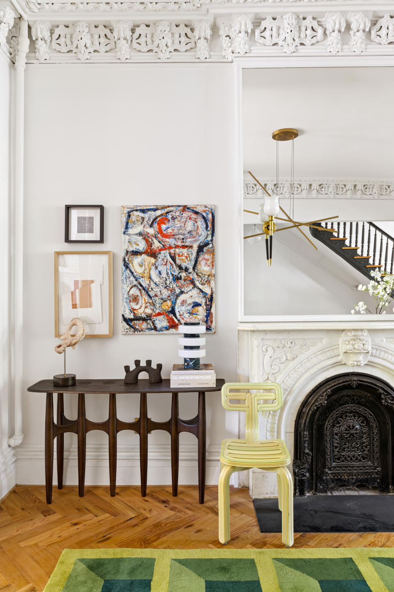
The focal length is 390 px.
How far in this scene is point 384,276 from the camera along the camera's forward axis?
2.57m

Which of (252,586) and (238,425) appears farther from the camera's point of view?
(238,425)

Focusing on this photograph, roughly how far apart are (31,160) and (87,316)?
1.15 metres

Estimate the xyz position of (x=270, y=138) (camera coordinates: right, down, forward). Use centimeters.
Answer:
(49, -106, 261)

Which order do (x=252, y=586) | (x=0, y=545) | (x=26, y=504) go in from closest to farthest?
(x=252, y=586) → (x=0, y=545) → (x=26, y=504)

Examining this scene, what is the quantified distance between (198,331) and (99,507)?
122 centimetres

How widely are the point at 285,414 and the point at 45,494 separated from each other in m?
1.63

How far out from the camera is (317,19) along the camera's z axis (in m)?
2.61

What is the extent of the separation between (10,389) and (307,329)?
6.64ft

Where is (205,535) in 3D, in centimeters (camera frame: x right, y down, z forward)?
(4, 127, 205)

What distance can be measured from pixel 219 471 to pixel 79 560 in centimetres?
108

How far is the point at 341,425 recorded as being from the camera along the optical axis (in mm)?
2539

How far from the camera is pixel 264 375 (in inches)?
98.3

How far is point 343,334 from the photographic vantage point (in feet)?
8.11

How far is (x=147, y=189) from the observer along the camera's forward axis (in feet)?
8.79

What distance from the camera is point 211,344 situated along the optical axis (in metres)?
2.67

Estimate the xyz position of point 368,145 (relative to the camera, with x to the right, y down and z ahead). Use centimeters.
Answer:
(115, -101, 260)

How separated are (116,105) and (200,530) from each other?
273cm

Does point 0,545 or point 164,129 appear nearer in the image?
point 0,545

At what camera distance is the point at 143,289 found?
2.65 metres

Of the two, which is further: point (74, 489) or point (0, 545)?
point (74, 489)

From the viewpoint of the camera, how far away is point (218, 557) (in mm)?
1875

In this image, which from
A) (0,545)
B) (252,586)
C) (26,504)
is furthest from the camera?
(26,504)
